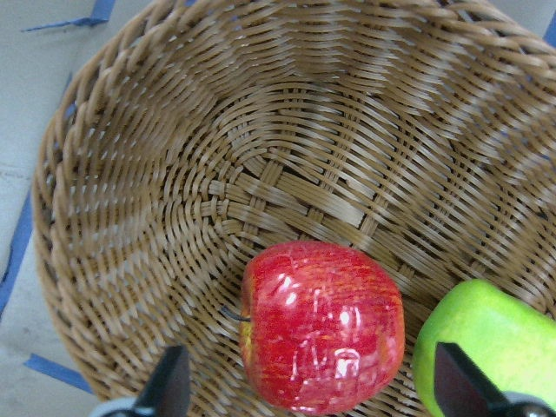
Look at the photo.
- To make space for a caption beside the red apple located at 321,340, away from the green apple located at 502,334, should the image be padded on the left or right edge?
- Left
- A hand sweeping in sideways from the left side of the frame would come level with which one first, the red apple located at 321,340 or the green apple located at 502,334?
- The red apple
